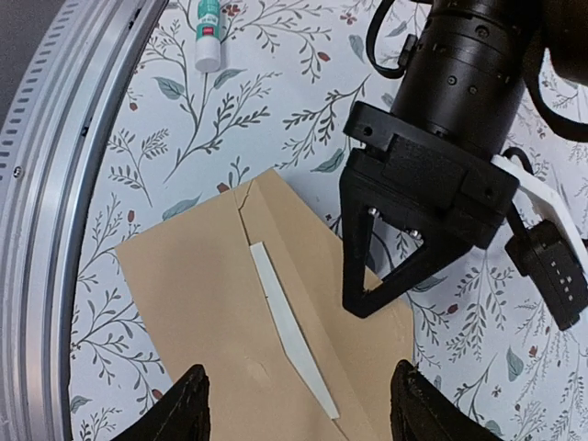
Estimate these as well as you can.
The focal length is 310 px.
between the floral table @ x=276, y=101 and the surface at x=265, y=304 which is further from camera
The floral table @ x=276, y=101.

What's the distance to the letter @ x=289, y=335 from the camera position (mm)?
About 186 millimeters.

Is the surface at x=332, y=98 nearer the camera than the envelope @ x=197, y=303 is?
No.

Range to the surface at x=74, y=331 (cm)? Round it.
About 18 centimeters.

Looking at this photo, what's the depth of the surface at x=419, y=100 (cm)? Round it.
About 11 centimeters.

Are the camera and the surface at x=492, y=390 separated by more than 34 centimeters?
No.

